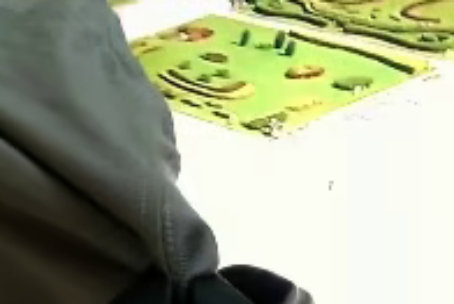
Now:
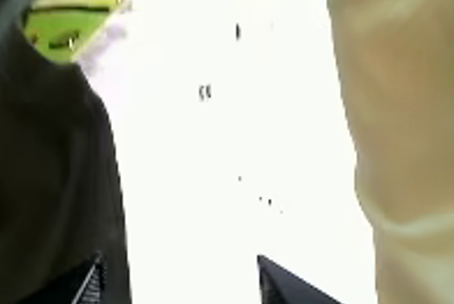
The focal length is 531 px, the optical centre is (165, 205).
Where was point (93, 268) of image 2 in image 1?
on the gripper
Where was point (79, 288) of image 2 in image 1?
on the gripper
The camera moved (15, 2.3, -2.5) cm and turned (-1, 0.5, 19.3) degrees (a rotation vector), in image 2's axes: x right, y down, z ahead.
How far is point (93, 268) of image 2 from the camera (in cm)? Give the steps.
Match in image 1: it moves with the camera, so can't triangulate
Depth by eye ≈ 15.2 cm
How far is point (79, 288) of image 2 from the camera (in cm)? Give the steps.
Match in image 1: it moves with the camera, so can't triangulate
Depth by eye ≈ 13.7 cm
